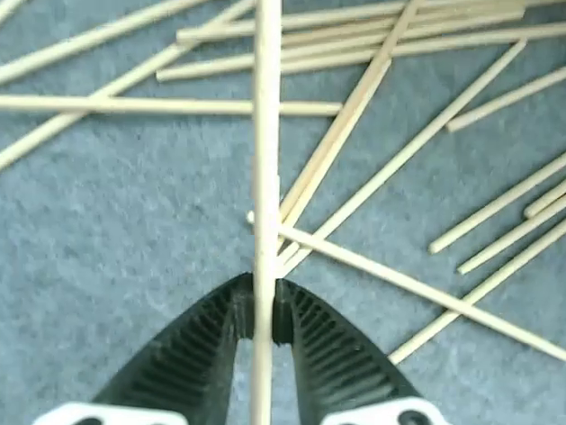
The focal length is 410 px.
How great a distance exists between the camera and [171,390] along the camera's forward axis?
8.3cm

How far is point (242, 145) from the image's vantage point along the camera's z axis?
22.4cm

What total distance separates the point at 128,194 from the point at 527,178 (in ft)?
0.758

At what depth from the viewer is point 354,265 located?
0.227 m

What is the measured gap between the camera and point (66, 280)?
0.213m

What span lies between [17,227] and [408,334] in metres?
0.222

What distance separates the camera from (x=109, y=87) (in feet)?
0.702

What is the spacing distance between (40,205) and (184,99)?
9.4 centimetres

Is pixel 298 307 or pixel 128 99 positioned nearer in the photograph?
pixel 298 307

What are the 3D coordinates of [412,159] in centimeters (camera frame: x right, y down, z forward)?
(7.6, -3.1, 24.0)

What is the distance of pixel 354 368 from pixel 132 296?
15.9 centimetres

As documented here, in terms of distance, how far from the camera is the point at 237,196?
0.736ft

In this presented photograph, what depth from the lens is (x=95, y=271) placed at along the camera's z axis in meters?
0.214

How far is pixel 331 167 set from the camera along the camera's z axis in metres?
0.232

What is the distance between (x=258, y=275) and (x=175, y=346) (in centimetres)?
3.3

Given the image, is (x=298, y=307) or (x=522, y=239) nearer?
(x=298, y=307)

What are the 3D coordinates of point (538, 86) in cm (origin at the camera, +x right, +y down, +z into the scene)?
(15.2, -7.5, 24.5)

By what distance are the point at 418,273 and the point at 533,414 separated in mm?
116

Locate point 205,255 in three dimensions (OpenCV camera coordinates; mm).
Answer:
(-42, 23, 222)

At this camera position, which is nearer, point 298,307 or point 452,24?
point 298,307

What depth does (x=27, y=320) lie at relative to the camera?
21.0 centimetres
